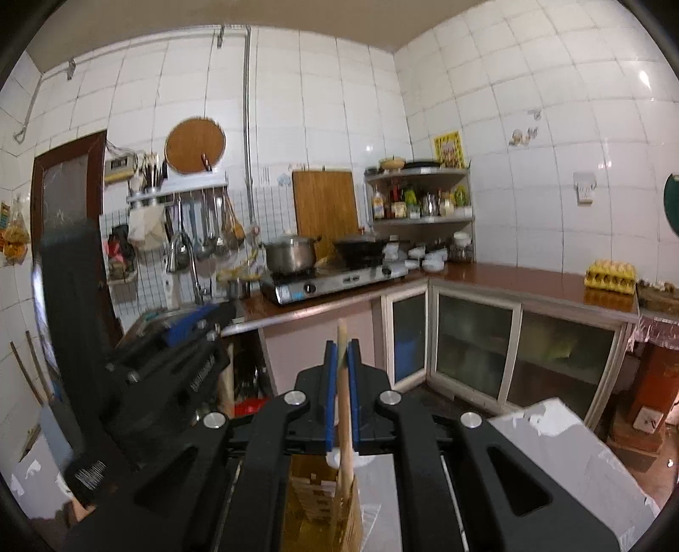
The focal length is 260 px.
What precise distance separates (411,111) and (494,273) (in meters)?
1.536

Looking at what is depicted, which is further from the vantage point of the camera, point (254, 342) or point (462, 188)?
point (462, 188)

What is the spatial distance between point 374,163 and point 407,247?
0.682m

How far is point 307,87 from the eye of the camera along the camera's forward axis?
1.476 m

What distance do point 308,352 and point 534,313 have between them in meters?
0.999

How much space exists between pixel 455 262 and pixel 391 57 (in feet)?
6.607

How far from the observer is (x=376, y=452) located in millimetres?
66

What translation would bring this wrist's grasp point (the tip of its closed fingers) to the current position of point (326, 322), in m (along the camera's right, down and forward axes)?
(-0.065, 0.160, 1.030)

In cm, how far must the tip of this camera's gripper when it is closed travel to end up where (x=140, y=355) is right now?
14.9

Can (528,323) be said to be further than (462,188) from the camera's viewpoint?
No

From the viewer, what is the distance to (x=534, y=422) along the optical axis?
287 millimetres

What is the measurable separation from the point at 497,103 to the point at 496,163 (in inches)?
16.88

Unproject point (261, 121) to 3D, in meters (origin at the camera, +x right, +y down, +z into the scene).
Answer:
(-0.497, -0.985, 1.375)

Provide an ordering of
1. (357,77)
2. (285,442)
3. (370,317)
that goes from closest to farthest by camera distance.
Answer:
(285,442), (370,317), (357,77)

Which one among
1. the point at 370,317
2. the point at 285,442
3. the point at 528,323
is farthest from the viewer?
the point at 370,317

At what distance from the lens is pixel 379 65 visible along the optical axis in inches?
68.25

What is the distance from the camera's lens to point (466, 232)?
169.7 cm

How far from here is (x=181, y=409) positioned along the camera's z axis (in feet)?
0.283

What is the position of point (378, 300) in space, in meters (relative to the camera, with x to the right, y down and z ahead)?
(0.182, 0.106, 1.252)

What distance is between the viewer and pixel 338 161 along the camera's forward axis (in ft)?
5.491

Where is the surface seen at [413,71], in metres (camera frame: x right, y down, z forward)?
(0.636, -1.796, 1.669)

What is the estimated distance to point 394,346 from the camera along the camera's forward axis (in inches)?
52.74

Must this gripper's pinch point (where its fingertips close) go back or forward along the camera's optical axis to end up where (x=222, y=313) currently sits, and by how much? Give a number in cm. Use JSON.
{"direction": "forward", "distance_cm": 5.4}

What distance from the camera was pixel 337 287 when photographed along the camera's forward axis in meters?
1.183

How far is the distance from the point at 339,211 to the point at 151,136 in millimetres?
1320

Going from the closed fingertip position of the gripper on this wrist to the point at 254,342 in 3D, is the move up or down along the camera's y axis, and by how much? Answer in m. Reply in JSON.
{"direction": "down", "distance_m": 0.232}
